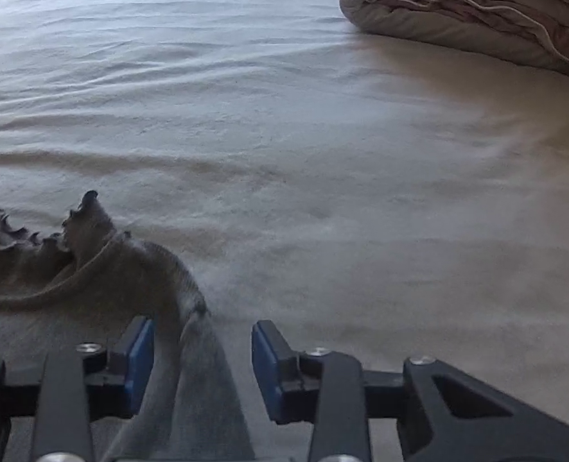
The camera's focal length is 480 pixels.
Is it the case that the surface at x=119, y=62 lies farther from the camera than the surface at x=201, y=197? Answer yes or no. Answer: yes
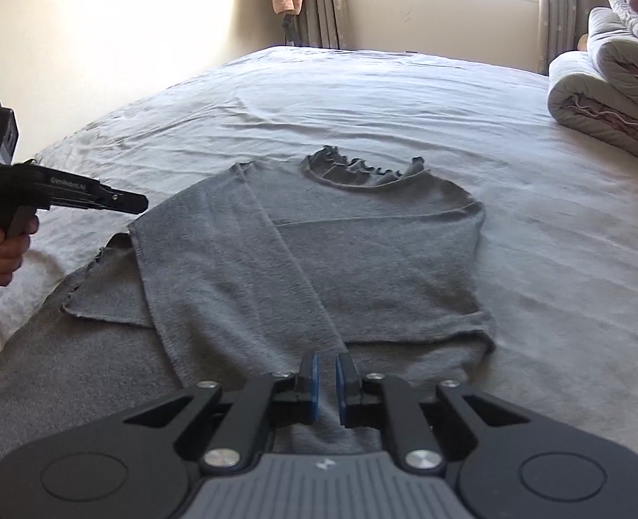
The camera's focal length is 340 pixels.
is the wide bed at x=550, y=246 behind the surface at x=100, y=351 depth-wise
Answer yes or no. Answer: yes
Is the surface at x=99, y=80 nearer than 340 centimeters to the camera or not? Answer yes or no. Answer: yes
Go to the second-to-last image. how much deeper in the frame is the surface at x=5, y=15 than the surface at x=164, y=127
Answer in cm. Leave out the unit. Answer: 23.9
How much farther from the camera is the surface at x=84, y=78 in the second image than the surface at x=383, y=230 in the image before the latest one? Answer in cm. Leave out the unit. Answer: 102.7
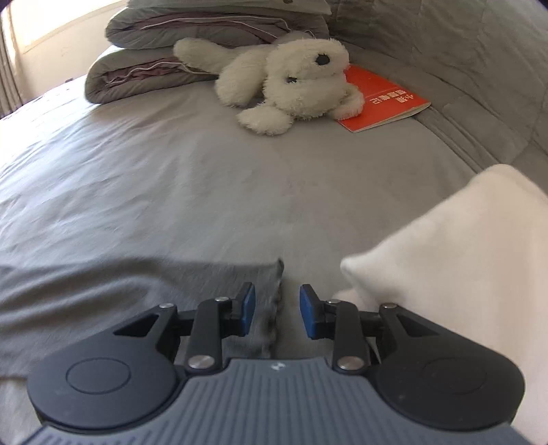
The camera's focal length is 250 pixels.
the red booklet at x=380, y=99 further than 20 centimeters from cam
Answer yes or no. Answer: yes
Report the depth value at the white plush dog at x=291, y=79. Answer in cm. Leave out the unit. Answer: 30.1
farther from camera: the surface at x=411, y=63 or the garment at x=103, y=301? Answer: surface at x=411, y=63
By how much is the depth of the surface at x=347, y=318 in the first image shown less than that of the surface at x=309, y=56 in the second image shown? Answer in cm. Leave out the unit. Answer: 110.6
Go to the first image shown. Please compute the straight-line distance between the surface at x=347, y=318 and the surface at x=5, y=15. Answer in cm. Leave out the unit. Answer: 68.2
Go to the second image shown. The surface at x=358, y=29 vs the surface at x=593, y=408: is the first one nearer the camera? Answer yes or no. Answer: no
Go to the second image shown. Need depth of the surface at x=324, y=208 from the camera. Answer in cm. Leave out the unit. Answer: 33.3
